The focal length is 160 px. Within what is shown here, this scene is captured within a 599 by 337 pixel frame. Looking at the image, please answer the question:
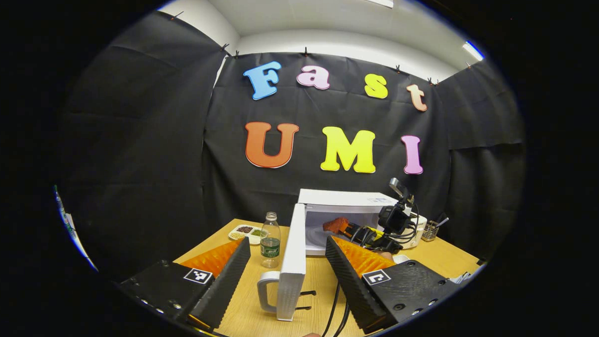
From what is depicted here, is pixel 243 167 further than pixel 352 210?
Yes

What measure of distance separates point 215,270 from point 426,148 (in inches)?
47.46

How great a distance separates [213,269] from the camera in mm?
74

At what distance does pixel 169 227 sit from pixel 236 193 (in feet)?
1.451

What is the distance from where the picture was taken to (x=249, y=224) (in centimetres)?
69.7

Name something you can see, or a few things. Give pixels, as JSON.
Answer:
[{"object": "door", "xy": [293, 266]}]

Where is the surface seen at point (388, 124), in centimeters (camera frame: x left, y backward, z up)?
(-57.2, -86.3, 32.0)

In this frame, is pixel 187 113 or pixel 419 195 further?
pixel 419 195

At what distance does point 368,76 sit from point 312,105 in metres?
0.513

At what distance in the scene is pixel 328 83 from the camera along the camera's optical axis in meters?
0.865

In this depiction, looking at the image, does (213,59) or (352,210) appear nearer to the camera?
(352,210)

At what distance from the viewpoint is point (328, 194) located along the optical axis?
62.7cm

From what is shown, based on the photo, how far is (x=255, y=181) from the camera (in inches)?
32.26

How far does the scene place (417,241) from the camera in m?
0.451

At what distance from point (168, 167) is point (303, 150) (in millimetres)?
700

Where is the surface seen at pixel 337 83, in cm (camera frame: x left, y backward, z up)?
(-24.7, -86.5, 61.4)

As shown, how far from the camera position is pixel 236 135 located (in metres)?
0.814

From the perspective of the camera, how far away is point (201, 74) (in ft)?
2.018
